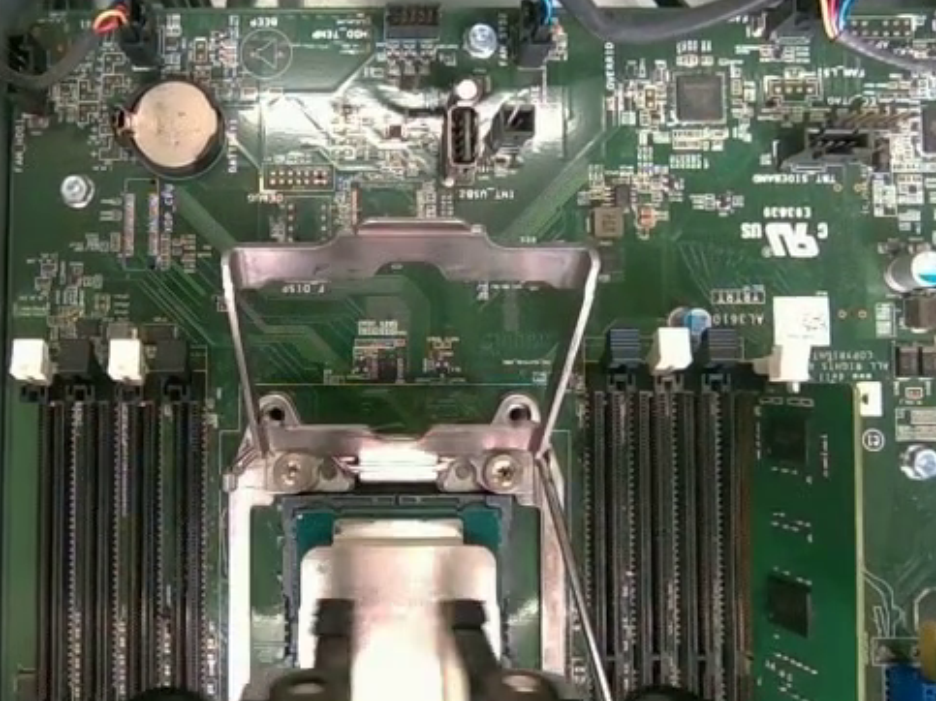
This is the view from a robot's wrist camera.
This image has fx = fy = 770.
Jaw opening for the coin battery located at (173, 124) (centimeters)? My estimate is 2 centimeters.
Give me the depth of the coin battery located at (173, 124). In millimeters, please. Maybe 174 millimeters.
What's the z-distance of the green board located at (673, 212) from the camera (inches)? About 7 inches.
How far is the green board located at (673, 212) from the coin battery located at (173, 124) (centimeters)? It comes to 12 centimeters.
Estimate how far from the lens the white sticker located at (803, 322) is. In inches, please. I'd say 7 inches.
